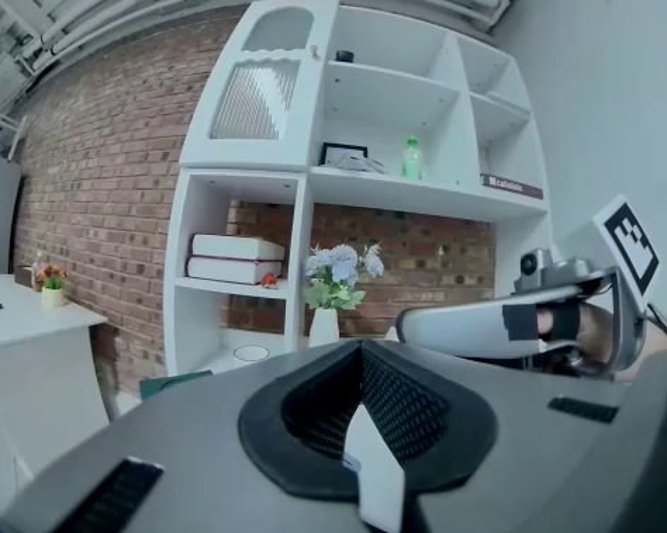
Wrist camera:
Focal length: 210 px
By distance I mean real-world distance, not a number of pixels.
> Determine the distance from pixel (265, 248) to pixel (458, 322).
about 462mm
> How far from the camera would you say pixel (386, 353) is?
about 95mm
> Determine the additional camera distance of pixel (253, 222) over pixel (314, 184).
about 224mm
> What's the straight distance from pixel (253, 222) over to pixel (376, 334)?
about 577mm
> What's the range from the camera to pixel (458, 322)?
about 93mm
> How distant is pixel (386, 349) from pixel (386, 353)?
about 5mm
